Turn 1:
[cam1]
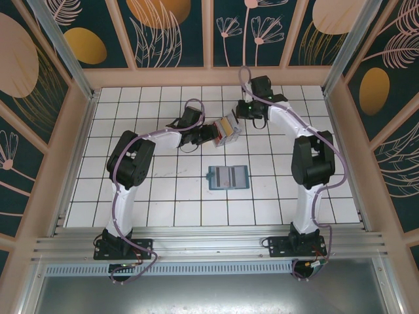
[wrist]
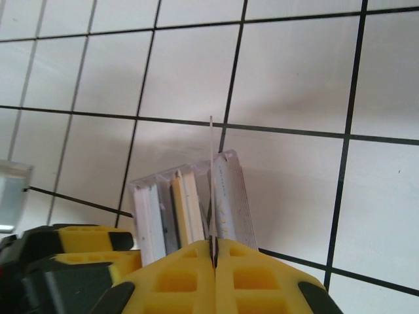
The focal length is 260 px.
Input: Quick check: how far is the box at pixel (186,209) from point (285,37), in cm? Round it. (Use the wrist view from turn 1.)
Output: Approx. 17 cm
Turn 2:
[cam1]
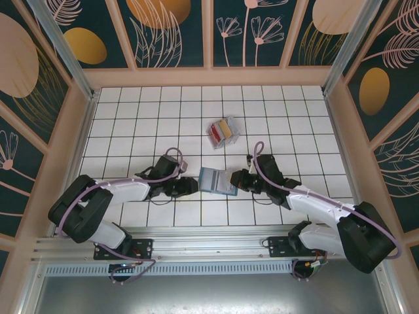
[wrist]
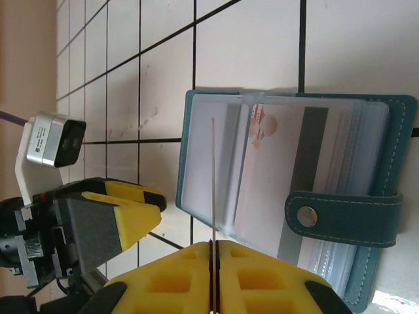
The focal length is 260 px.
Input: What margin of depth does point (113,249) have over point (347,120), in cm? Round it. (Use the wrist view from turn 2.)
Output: Approx. 7 cm
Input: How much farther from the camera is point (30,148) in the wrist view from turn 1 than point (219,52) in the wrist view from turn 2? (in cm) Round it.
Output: 13 cm
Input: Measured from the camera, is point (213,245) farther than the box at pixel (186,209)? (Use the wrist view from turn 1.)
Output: No
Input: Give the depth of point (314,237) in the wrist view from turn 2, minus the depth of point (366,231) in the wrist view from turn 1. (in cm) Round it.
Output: -6 cm
